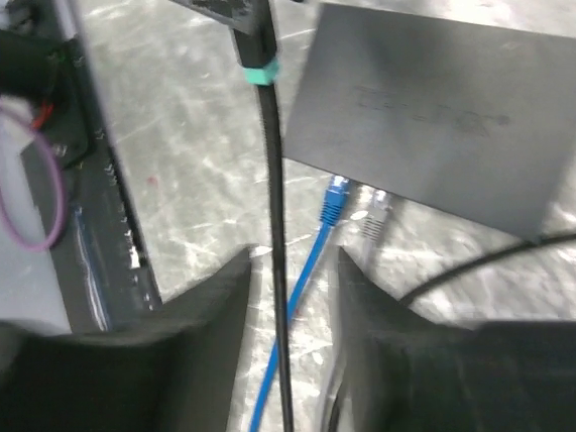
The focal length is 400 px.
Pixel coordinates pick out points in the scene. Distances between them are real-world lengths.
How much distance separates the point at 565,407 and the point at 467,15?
9.84 inches

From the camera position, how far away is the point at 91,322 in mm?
401

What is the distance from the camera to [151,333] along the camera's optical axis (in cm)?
7.0

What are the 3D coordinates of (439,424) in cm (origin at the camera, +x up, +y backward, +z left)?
(-2.2, -4.2, -1.6)

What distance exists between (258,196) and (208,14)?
204 millimetres

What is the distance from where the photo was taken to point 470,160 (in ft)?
0.672

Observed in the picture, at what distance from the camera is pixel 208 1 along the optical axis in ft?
0.321

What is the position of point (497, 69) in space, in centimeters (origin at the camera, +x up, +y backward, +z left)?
(7.5, -19.6, -10.8)

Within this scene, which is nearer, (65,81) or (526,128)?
(526,128)

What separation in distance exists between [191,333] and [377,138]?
182 millimetres

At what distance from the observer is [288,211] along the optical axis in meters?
0.290

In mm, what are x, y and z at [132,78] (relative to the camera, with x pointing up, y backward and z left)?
(125, -361, 140)

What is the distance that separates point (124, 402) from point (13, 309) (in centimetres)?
51.1

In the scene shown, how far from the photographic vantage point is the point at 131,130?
1.200 ft

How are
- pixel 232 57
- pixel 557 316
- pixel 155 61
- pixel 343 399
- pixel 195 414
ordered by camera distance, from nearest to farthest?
pixel 195 414
pixel 557 316
pixel 343 399
pixel 232 57
pixel 155 61

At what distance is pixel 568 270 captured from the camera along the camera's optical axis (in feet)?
0.681

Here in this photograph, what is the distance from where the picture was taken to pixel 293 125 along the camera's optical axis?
0.255m

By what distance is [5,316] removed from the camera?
478mm

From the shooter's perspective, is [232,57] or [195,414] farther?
[232,57]

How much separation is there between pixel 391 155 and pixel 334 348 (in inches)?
5.54

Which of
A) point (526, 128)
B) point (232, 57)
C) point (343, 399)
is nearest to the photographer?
point (526, 128)

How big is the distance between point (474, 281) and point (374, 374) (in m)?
0.195

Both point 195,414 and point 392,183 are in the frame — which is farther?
point 392,183
